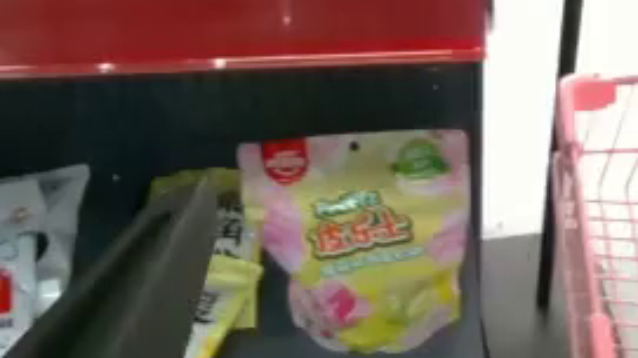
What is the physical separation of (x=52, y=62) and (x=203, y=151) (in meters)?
0.47

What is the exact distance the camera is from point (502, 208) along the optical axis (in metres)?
1.47

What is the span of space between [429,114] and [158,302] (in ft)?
2.25

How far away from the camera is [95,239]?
0.82 m

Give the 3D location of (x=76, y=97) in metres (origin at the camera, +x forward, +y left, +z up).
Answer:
(0.795, 0.225, 0.075)

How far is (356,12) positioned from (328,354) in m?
0.41

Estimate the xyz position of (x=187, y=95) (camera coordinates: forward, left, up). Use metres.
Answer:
(0.782, 0.122, 0.078)

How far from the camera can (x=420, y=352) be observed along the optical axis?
0.67 meters

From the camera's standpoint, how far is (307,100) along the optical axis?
769 mm

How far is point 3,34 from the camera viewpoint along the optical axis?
36.0 cm

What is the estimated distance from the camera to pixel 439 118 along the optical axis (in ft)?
2.52

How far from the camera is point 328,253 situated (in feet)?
2.01

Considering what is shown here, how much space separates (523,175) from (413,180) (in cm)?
98.5

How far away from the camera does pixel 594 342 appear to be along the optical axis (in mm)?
411

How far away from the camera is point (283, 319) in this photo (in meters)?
0.71

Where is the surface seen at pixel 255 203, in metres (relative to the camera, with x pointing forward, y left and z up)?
(0.604, 0.046, -0.020)
